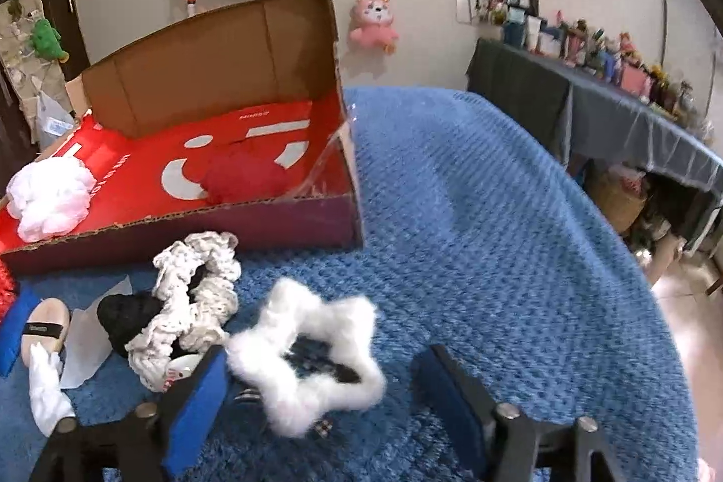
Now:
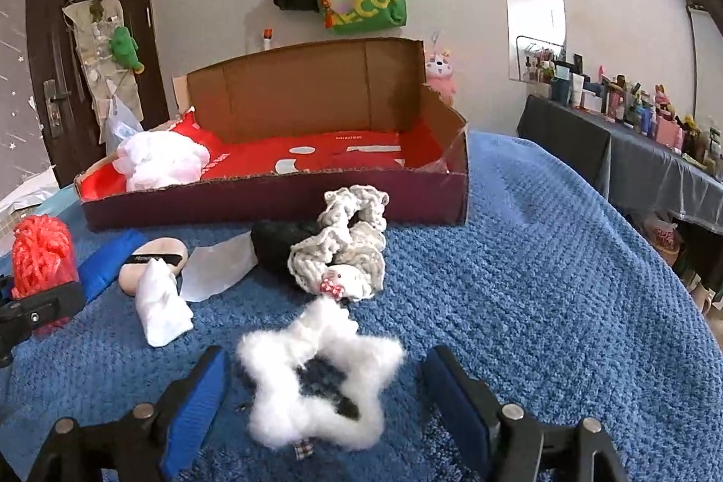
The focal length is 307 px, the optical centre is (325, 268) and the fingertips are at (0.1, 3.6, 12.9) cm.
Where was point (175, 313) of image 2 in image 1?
[55, 407]
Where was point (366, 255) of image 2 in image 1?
[209, 336]
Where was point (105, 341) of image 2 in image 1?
[22, 420]
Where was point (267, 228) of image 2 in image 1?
[109, 313]
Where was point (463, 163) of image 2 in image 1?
[345, 178]
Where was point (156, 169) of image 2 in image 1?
[41, 209]
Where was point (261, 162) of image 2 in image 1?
[152, 168]
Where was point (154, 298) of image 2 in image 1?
[37, 393]
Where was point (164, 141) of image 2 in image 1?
[46, 173]
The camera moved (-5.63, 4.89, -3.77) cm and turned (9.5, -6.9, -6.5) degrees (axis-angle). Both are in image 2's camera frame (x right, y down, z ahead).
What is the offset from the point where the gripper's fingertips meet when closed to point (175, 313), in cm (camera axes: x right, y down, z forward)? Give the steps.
In image 1: (55, 407)
Lens distortion: too large to triangulate
Estimated depth ≈ 13.6 cm
Right of the camera ≈ -7.3 cm
Down from the camera ≈ 2.2 cm
Offset = (right, down, depth) − fingertips = (-7.3, 2.2, 13.6) − (0.1, 3.6, 12.9) = (-7.4, -1.4, 0.7) cm
Is that point where the fingertips would close? no
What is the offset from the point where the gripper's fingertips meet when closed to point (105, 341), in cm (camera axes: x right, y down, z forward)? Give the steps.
In image 1: (22, 420)
Lens distortion: too large to triangulate
Estimated depth ≈ 14.0 cm
Right of the camera ≈ -12.7 cm
Down from the camera ≈ 4.2 cm
Offset = (right, down, depth) − fingertips = (-12.7, 4.2, 14.0) − (0.1, 3.6, 12.9) = (-12.8, 0.6, 1.1) cm
Is that point where the fingertips would close? no
